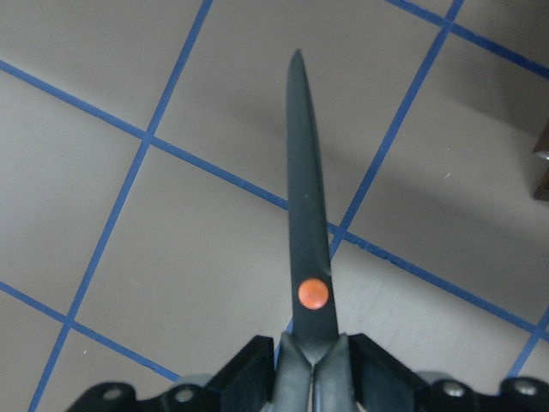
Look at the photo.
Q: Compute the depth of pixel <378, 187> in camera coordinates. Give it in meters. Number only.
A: 0.429
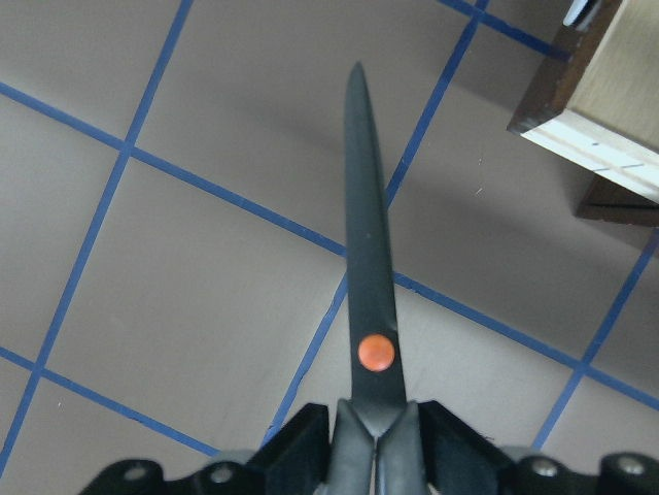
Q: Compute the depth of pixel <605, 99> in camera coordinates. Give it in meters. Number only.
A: 0.309
